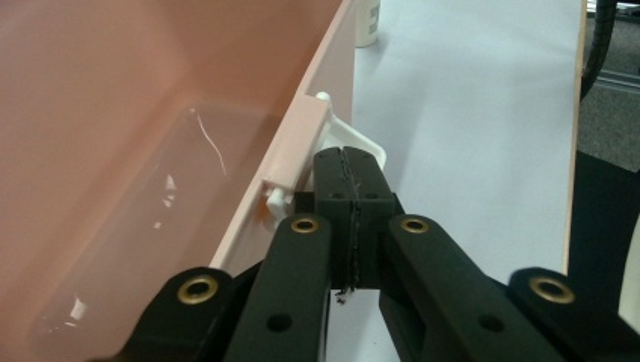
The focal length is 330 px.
| the white latch @ x=355, y=139 or point x=346, y=347 in front | The white latch @ x=355, y=139. |
| viewer distance to point x=187, y=223 | 22.2 cm. |
| distance to point x=539, y=130 minus distance to point x=355, y=222 | 15.9 cm. |
